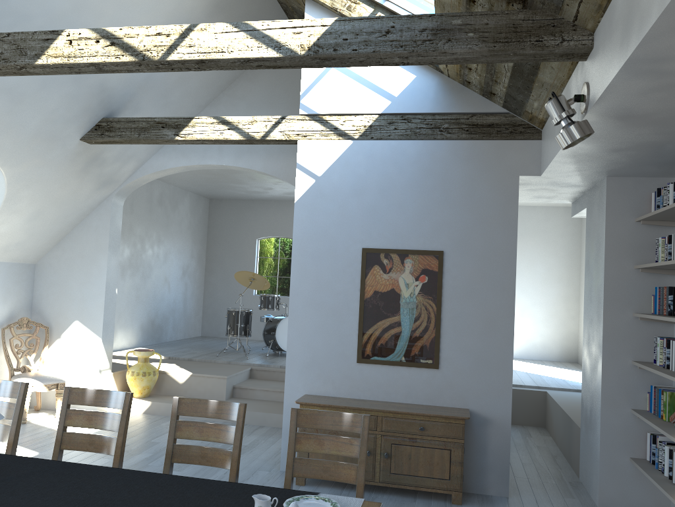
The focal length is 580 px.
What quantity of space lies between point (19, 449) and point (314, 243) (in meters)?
3.47

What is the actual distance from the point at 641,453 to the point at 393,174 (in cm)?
314

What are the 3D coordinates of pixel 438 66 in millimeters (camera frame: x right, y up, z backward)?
(906, 1673, -5235)

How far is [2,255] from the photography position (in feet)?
22.4

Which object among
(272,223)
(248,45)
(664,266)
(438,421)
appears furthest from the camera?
(272,223)

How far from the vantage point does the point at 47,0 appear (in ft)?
14.6

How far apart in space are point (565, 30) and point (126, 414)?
11.2 feet

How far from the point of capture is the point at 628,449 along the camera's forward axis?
15.8 feet

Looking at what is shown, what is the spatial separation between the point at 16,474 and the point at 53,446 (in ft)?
10.9

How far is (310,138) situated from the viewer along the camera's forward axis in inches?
219

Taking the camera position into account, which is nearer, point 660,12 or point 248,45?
point 660,12

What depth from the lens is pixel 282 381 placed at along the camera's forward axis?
8359 mm

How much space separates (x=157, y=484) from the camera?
9.11 feet

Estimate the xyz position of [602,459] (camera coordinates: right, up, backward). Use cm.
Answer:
(220, -171, -486)

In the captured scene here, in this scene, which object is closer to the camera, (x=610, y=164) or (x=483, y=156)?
(x=610, y=164)

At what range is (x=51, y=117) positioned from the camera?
5.51 metres

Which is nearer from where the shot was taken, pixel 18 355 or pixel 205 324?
pixel 18 355

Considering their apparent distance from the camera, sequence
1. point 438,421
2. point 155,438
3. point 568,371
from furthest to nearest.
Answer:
1. point 568,371
2. point 155,438
3. point 438,421

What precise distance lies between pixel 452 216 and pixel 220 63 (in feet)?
8.19

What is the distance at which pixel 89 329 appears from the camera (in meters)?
7.28

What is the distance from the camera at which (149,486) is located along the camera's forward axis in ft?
9.00

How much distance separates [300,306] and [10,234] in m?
3.61

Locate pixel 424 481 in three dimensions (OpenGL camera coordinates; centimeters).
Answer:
(71, -187, -481)
